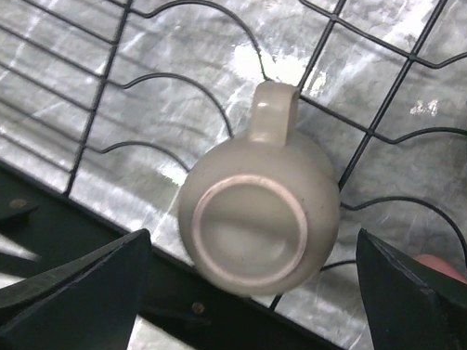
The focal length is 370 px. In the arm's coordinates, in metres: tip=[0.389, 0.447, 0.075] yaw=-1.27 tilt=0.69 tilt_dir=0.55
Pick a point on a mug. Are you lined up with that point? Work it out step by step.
Mug: at (260, 197)
Where the gripper would land if lowered vertically: (251, 240)
Offset right in the image ≈ 0.008 m
Offset up in the image ≈ 0.024 m
Image right, in the arm's axes = (cos(yaw), sin(yaw)) = (cos(-1.27), sin(-1.27)) = (0.296, -0.955)
Image up, in the arm's axes = (-sin(yaw), cos(yaw)) = (0.955, 0.296)
Move = offset right · image right + offset up · image up = 0.008 · (0.296, -0.955) + 0.024 · (0.955, 0.296) = (0.025, -0.001) m
New position = tip + move = (0.389, 0.447) + (0.025, -0.001) = (0.414, 0.446) m
Distance to move = √(0.025² + (-0.001)²) = 0.025 m
Lined up (within 0.02 m)? 0.025 ≥ 0.02, so no
